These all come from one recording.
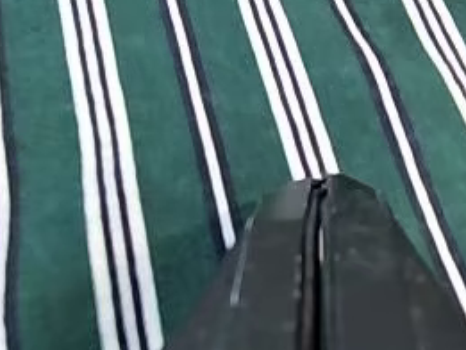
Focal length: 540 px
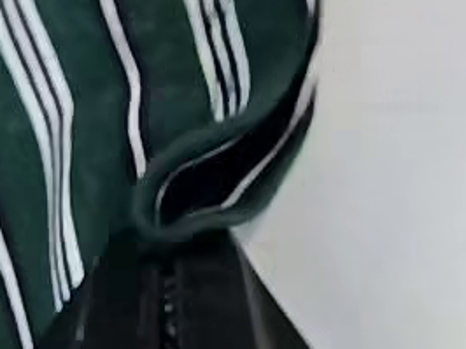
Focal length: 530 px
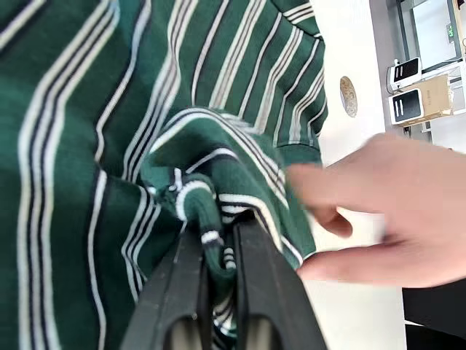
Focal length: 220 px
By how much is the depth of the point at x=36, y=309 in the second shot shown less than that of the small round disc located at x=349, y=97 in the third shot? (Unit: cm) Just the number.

17.3

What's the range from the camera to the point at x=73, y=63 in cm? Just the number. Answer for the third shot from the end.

12.9

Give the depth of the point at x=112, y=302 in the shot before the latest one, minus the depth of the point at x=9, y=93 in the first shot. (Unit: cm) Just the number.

-6.1

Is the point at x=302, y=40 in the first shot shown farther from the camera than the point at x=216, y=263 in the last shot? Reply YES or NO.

YES

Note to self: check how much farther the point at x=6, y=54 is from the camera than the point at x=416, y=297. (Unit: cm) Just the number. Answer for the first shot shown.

6.9

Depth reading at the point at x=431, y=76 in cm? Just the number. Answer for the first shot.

11.8

